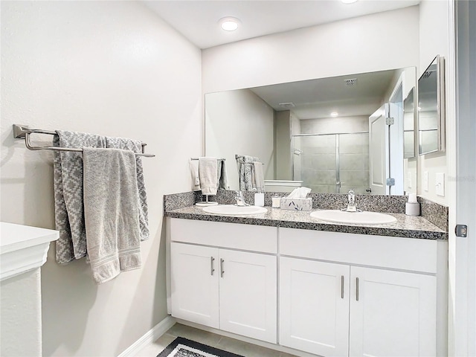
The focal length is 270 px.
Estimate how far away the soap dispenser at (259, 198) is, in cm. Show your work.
Opposite edges: (259, 189), (259, 206)
Real span ~ 14.3 cm
Apparent span = 206 - 189 = 17 px
Depth = focal length * real span / apparent span = 270 * 14.3 / 17 = 227.1 cm
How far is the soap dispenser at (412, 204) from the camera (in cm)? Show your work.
Opposite edges: (413, 192), (412, 216)
Real span ~ 15.2 cm
Apparent span = sqrt((413 - 412)**2 + (216 - 192)**2) = 24 px
Depth = focal length * real span / apparent span = 270 * 15.2 / 24 = 171.0 cm
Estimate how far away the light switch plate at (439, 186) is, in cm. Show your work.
Opposite edges: (440, 172), (439, 196)
Real span ~ 12.1 cm
Apparent span = sqrt((440 - 439)**2 + (196 - 172)**2) = 24 px
Depth = focal length * real span / apparent span = 270 * 12.1 / 24 = 136.1 cm
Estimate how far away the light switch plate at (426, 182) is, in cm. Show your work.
Opposite edges: (425, 170), (425, 191)
Real span ~ 12.5 cm
Apparent span = 191 - 170 = 21 px
Depth = focal length * real span / apparent span = 270 * 12.5 / 21 = 160.7 cm
